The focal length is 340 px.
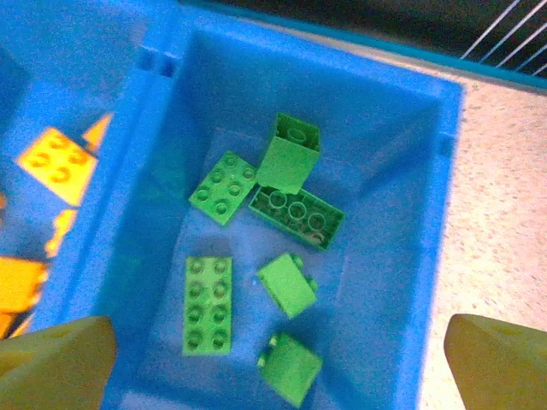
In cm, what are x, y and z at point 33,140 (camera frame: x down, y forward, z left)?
(-5.2, 25.4, 18.5)

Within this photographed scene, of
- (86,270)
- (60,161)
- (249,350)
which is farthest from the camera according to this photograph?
(249,350)

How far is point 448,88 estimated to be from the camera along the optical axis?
0.561 ft

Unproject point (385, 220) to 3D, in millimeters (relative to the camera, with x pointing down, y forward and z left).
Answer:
(7, 200, -66)

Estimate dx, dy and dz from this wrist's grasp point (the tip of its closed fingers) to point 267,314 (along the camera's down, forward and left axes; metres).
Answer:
(0.043, 0.152, 0.006)

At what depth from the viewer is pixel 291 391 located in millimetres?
208

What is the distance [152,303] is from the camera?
220 mm

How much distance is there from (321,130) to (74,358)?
7.61 inches

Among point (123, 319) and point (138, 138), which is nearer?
point (138, 138)

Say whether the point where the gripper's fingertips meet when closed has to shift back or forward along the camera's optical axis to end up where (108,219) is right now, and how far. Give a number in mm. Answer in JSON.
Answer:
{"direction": "forward", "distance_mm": 50}

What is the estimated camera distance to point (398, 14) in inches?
11.34

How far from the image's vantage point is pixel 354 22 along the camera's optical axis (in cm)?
30.3

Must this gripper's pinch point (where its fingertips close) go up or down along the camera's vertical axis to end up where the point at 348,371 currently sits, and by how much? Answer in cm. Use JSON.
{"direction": "down", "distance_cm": 6.1}

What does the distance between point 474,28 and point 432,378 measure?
29.2 cm

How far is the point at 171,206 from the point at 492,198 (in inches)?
10.32

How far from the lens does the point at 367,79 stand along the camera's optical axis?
6.77 inches

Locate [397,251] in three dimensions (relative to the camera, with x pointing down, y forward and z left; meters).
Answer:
(0.023, 0.175, -0.064)

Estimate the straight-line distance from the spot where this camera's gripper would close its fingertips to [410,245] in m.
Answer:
0.096

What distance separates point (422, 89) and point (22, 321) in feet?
0.934

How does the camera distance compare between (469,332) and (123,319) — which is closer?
(469,332)

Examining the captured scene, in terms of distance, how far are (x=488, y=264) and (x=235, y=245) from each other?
20.6 cm

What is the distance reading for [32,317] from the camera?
13.2 cm

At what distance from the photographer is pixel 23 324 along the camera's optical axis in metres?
0.219

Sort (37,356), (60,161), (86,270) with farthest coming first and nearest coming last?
(60,161) → (86,270) → (37,356)

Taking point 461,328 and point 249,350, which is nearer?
point 461,328

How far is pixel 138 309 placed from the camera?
19.5cm

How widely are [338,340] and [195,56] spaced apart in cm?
19.6
